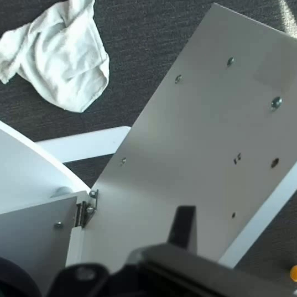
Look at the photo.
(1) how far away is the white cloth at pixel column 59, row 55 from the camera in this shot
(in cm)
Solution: 121.7 cm
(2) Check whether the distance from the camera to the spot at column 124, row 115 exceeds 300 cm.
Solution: No
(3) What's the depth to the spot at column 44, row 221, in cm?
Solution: 48.9 cm
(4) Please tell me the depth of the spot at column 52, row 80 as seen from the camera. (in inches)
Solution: 48.8 in
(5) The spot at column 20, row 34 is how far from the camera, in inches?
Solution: 47.2 in
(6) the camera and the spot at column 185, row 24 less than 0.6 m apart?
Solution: No
